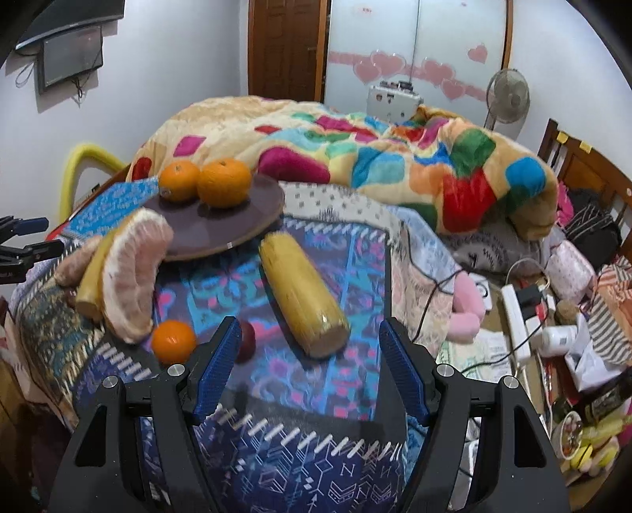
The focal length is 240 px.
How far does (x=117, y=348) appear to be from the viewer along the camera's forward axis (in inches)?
5.61

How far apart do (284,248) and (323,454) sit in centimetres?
15.3

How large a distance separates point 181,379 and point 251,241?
0.189m

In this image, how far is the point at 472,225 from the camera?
435 mm

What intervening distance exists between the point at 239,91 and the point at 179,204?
2.815 metres

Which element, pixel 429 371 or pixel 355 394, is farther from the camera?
pixel 355 394

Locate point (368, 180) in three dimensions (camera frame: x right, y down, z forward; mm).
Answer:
(130, -176, 500)

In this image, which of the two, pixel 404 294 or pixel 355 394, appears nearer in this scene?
pixel 355 394

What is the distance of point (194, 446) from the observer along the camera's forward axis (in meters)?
0.043

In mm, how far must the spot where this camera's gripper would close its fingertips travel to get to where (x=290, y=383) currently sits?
48

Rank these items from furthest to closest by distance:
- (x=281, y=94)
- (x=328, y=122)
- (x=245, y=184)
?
(x=281, y=94) > (x=328, y=122) > (x=245, y=184)

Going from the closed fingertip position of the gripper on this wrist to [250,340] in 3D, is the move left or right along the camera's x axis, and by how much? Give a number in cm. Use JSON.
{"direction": "left", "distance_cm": 4.0}

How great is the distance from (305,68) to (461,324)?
270.2cm

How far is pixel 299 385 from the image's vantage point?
0.144 m

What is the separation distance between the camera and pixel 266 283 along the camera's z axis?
0.207 m

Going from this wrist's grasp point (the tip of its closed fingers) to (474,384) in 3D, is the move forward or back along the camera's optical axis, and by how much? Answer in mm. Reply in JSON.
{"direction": "back", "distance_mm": 68}

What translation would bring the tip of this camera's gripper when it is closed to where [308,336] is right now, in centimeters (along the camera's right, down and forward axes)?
(-0.1, 0.9, 1.5)

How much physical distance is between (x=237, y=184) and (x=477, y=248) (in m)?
0.523

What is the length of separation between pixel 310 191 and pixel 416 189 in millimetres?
280

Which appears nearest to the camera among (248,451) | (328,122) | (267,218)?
(248,451)

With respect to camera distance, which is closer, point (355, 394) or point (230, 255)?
point (355, 394)

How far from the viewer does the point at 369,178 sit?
50.5 cm

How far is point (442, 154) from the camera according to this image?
0.563 metres

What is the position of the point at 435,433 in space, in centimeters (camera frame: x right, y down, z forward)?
(3.3, 4.4, 4.5)

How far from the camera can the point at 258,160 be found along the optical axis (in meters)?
0.477

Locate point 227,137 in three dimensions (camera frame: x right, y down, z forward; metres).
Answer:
(-0.214, -0.329, 0.561)

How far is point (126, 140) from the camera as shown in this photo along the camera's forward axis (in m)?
1.073
